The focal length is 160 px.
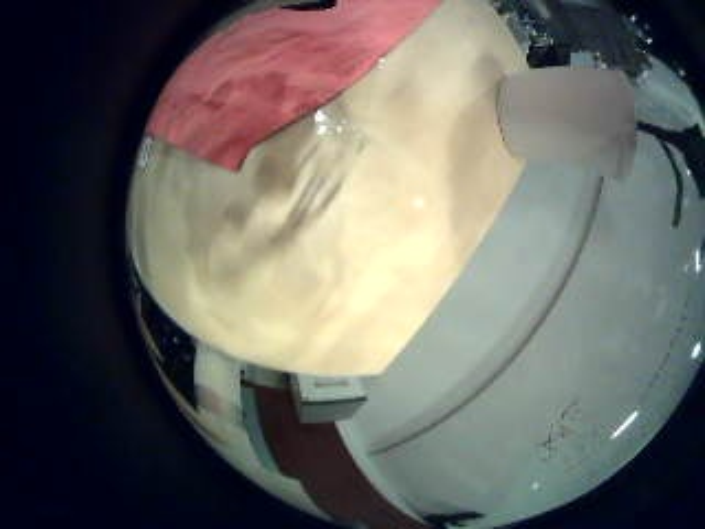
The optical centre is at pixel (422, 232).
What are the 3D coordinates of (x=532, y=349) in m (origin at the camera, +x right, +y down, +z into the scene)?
(0.404, 0.433, 0.459)

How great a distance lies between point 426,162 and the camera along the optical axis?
0.19 meters

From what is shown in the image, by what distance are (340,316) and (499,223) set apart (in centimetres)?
75.8

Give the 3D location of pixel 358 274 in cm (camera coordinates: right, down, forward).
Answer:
(-8.1, 5.1, 19.2)

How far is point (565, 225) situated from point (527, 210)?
187 millimetres

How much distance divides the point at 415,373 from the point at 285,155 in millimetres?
995

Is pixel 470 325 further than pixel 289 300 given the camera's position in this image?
Yes

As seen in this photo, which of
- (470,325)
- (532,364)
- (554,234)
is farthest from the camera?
(470,325)

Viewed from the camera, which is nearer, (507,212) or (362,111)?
(362,111)

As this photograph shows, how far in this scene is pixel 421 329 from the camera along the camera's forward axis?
788 mm

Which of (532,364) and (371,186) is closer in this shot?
(371,186)

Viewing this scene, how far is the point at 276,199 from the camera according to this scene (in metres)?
0.12

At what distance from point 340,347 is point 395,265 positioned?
171mm

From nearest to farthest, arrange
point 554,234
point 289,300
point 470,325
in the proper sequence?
point 289,300 < point 554,234 < point 470,325

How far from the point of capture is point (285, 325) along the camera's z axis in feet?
0.50

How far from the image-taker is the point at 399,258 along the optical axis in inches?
8.62

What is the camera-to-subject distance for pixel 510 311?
582 mm

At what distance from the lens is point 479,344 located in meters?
0.59

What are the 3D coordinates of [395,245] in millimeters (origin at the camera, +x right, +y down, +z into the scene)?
(-36, 16, 208)

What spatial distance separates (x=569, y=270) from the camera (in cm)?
49.6

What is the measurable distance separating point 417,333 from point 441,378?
259mm

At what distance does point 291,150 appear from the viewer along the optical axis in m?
0.11

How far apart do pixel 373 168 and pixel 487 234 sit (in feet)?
2.37
